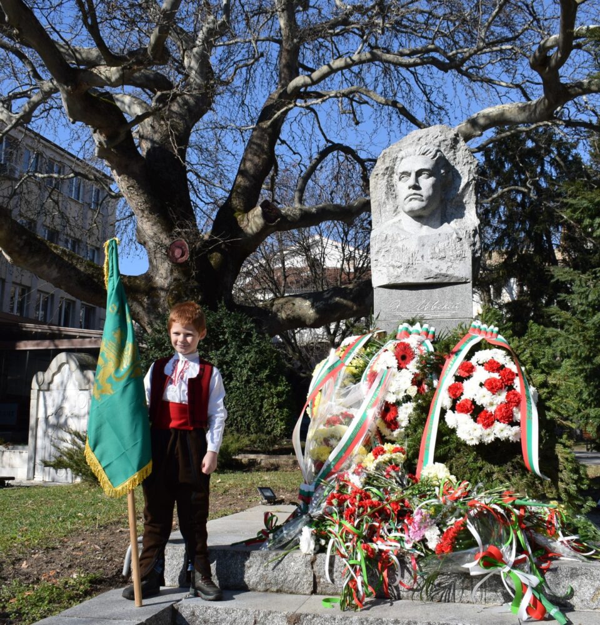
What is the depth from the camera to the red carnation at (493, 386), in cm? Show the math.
Opposite edges: (486, 389), (501, 380)
Actual span across the view ~ 11.3 cm
Span in the image = sqrt((501 - 486)**2 + (389 - 380)**2) = 17 px
Focal length ~ 680 px
Distance = focal length * actual span / span in the image = 680 * 11.3 / 17 = 452.0 cm
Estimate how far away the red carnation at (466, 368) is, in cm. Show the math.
Opposite edges: (457, 369), (475, 369)
Actual span across the view ~ 12.3 cm
Span in the image = 475 - 457 = 18 px
Distance = focal length * actual span / span in the image = 680 * 12.3 / 18 = 464.7 cm
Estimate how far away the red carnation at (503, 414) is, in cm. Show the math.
Opposite edges: (504, 402), (504, 423)
Actual span across the view ~ 13.4 cm
Span in the image = 423 - 402 = 21 px
Distance = focal length * actual span / span in the image = 680 * 13.4 / 21 = 433.9 cm
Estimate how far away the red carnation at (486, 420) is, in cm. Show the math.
Opposite edges: (478, 413), (493, 424)
Actual span across the view ~ 11.4 cm
Span in the image = sqrt((493 - 478)**2 + (424 - 413)**2) = 19 px
Distance = focal length * actual span / span in the image = 680 * 11.4 / 19 = 408.0 cm
